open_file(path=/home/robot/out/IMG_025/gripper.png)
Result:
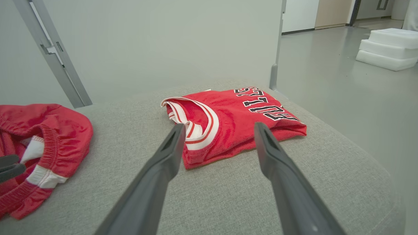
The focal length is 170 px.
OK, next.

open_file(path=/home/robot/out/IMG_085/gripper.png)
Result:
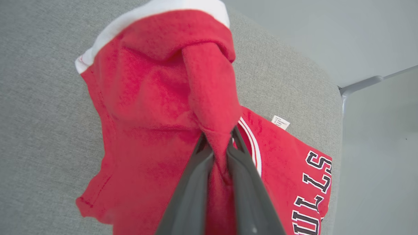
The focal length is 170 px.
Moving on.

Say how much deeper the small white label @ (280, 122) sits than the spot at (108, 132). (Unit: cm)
Depth difference is 7.2 centimeters.
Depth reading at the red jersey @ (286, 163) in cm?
It's about 22.0 centimeters away.
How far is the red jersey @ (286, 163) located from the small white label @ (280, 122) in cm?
Around 5.7 centimeters, point to point.
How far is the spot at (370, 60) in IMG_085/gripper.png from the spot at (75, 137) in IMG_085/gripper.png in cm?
89.8 centimeters
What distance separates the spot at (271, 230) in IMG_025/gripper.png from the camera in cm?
Maybe 17.9 centimeters.
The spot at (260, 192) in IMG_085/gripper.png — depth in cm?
Approximately 6.0 centimeters.
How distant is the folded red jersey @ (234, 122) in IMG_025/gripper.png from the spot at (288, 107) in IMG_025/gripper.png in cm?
16.3 centimeters or so.
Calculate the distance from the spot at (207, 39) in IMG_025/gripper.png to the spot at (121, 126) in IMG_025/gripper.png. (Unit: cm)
About 60.8 centimeters apart.
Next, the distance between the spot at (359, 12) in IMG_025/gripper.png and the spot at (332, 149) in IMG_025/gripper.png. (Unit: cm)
approx 491.4 centimeters
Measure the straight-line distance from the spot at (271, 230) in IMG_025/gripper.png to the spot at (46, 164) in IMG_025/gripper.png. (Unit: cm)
Around 27.8 centimeters.
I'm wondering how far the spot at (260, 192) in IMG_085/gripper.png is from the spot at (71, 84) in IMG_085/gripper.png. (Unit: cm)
Roughly 21.4 centimeters in a straight line.
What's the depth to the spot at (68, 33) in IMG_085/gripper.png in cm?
I'd say 19.0 centimeters.
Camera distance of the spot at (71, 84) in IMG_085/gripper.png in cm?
Maybe 18.2 centimeters.
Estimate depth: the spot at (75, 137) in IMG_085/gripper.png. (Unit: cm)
It's 17.5 centimeters away.
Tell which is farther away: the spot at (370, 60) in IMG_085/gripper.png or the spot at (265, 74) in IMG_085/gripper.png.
The spot at (370, 60) in IMG_085/gripper.png, I'd say.
